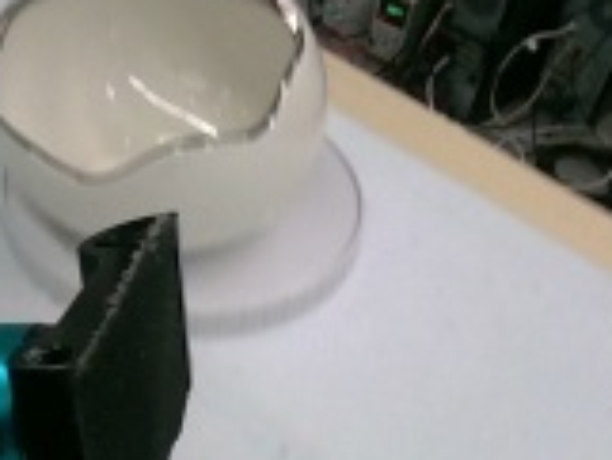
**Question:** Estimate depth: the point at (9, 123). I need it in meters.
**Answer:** 0.333 meters from the camera.

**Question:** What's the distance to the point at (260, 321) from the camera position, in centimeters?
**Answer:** Its depth is about 34.9 centimeters.

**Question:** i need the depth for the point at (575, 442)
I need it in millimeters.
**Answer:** About 333 millimeters.

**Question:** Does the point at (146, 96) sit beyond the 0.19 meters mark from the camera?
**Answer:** yes

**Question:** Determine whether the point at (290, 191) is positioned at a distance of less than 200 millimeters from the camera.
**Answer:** no

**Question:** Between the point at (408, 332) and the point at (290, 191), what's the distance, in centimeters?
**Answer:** I'd say 8.5 centimeters.

